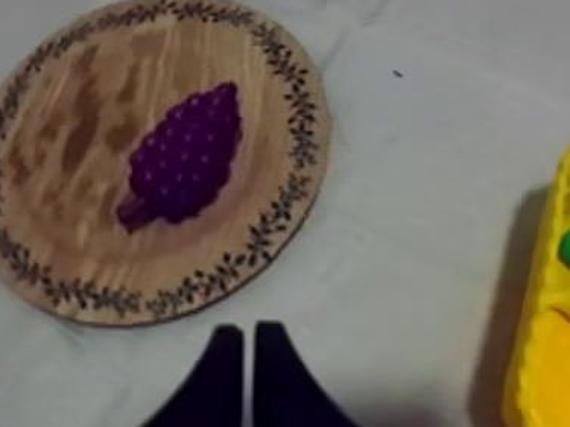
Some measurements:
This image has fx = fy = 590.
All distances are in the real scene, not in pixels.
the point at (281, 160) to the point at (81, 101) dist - 7.5 inches
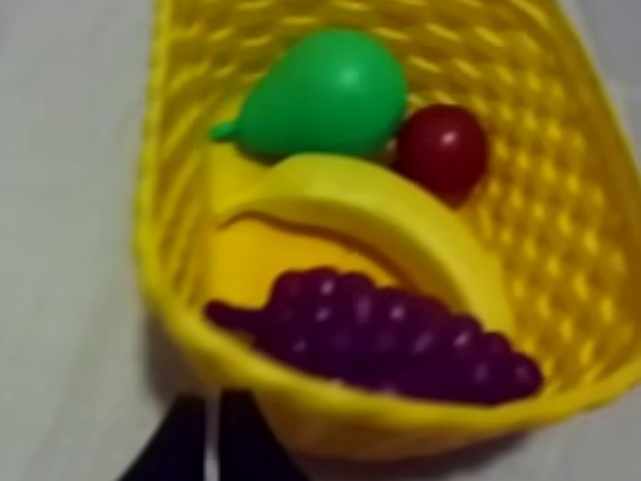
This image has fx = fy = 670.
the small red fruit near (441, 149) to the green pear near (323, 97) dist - 2.4 inches
